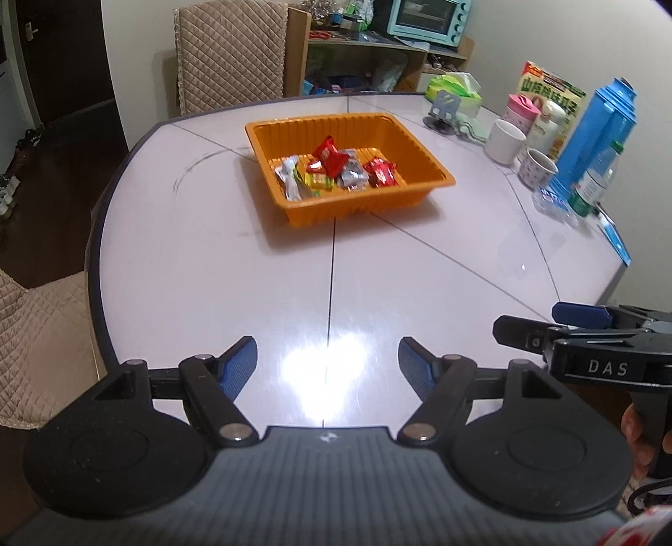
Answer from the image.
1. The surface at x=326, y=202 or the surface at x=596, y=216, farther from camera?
surface at x=596, y=216
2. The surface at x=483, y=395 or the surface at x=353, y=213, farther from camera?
surface at x=353, y=213
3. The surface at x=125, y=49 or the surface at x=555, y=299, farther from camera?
surface at x=125, y=49
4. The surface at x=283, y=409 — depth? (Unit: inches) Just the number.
11.3
